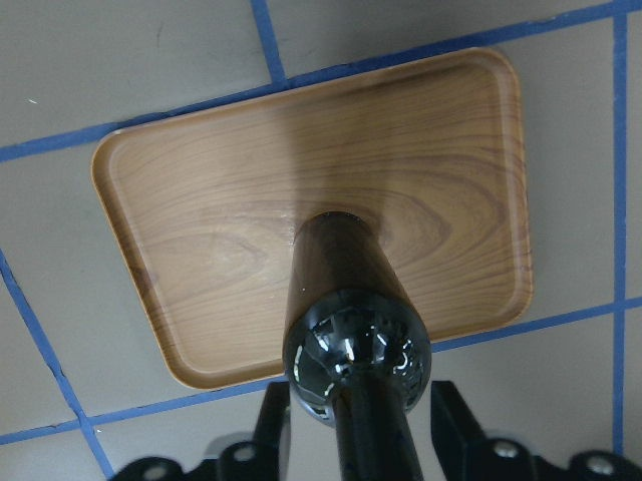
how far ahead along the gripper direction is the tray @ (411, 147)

approximately 199 mm

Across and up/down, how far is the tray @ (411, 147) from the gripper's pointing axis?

51 mm right / 106 mm up

